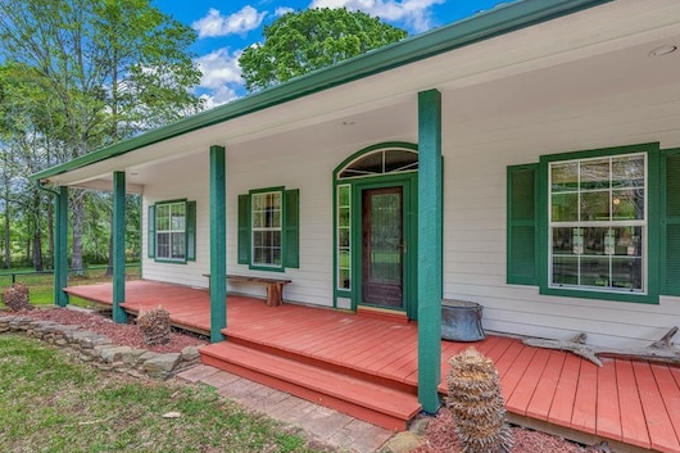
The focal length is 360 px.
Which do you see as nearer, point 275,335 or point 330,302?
point 275,335

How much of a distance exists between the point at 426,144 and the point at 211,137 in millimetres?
2724

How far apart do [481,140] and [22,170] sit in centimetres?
1321

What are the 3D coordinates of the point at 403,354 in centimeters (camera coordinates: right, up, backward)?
(60, -121, -340)

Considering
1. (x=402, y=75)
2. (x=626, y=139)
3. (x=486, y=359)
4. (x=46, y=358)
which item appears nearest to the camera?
(x=486, y=359)

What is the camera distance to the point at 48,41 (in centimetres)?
1085

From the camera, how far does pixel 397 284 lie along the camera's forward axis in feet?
15.9

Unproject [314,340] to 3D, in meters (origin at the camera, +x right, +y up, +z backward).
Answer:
(-0.27, -1.23, -3.87)

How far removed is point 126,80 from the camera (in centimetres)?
1233

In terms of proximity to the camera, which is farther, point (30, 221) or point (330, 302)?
point (30, 221)

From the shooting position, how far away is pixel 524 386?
2713 mm

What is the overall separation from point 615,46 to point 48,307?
29.9 ft

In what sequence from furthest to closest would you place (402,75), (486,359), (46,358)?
(46,358) > (402,75) > (486,359)

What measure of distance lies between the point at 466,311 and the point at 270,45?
590 inches

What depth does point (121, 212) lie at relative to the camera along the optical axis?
229 inches

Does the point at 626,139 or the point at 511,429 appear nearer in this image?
the point at 511,429

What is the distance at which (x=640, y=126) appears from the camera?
3288mm

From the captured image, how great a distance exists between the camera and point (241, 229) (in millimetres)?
6806

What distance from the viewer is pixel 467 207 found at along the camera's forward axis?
4.24 metres

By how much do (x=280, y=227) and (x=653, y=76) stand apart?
16.4ft

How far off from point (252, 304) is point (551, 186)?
180 inches

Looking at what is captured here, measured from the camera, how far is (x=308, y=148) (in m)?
5.50

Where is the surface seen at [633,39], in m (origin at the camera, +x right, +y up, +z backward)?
(1.68, 1.07, -2.07)
